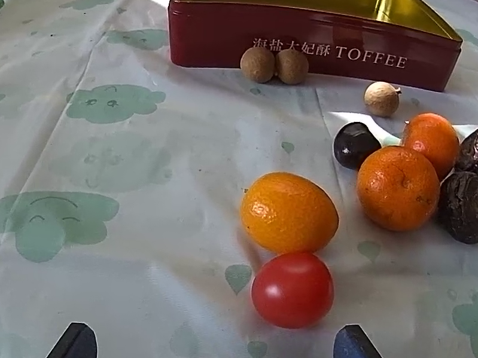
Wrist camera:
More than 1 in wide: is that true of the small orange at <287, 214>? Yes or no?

yes

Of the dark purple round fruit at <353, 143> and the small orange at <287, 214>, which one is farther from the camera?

the dark purple round fruit

